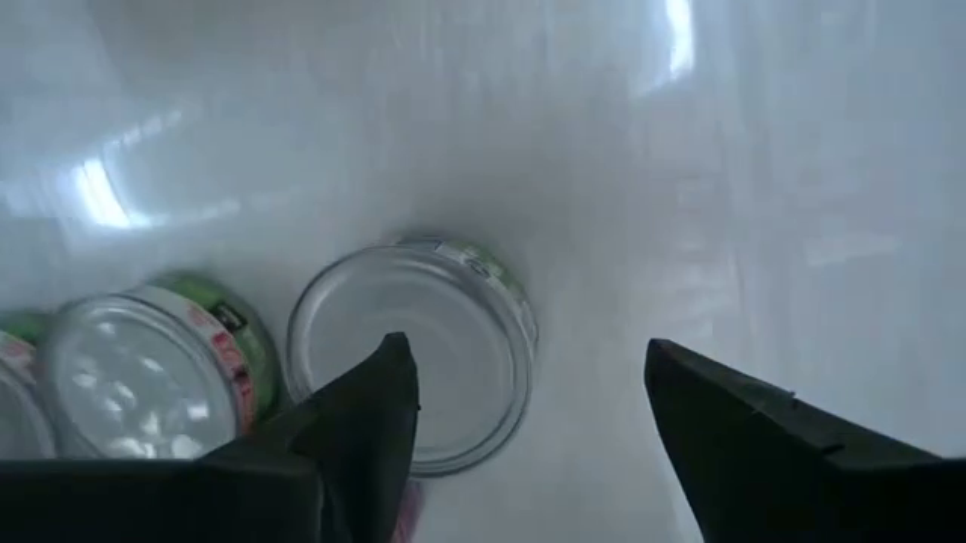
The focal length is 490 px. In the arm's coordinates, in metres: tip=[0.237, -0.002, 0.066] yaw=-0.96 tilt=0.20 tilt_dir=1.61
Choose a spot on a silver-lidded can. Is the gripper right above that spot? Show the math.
Silver-lidded can: pixel (159, 376)
Going straight down, the gripper lands at: (554, 273)
Offset right in the image ≈ -0.146 m
Offset up in the image ≈ -0.038 m
Image right, in the arm's axes = (cos(yaw), sin(yaw)) = (cos(-0.96), sin(-0.96)) = (0.574, -0.819)
Image up, in the arm's axes = (-sin(yaw), cos(yaw)) = (0.819, 0.574)
Move = offset right × image right + offset up × image up = -0.146 × (0.574, -0.819) + (-0.038) × (0.819, 0.574) = (-0.115, 0.098) m
New position = tip + move = (0.237, -0.002) + (-0.115, 0.098) = (0.122, 0.096) m
Distance to move = √((-0.115)² + 0.098²) = 0.151 m
Lined up (within 0.02 m)? 0.151 ≥ 0.02, so no
